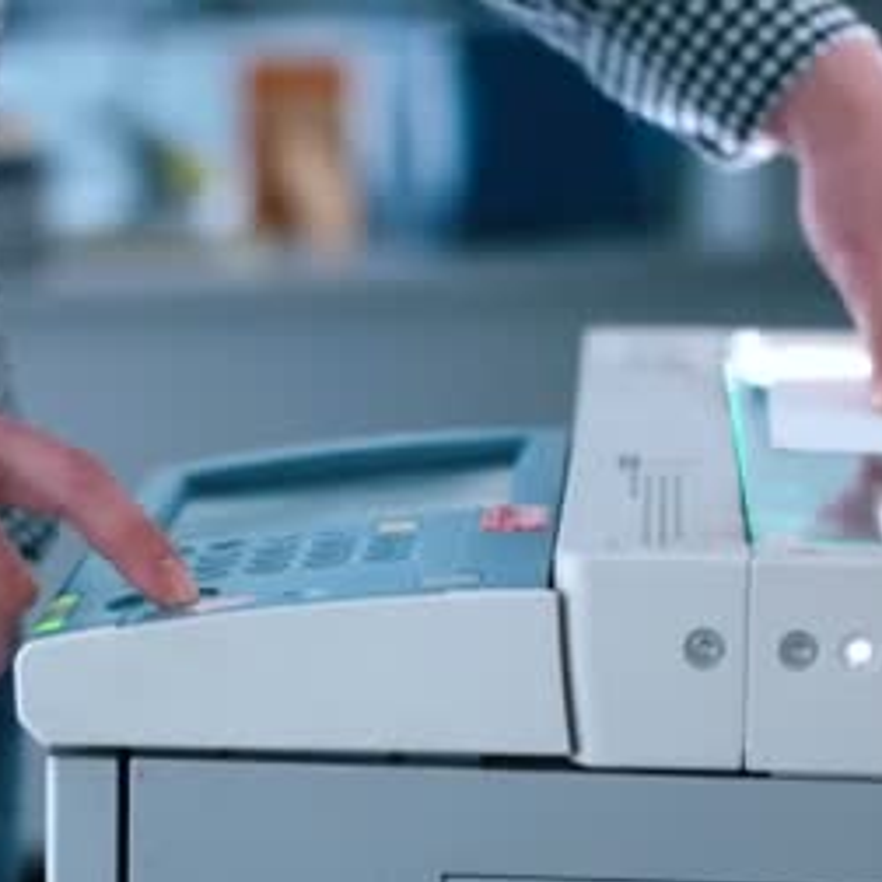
how far away is the machine side panel at [313, 680] from the camera in this shot
Measure in meters. Number only.

1.34

The machine side panel at [313, 680] length in meters? Number only.

0.16

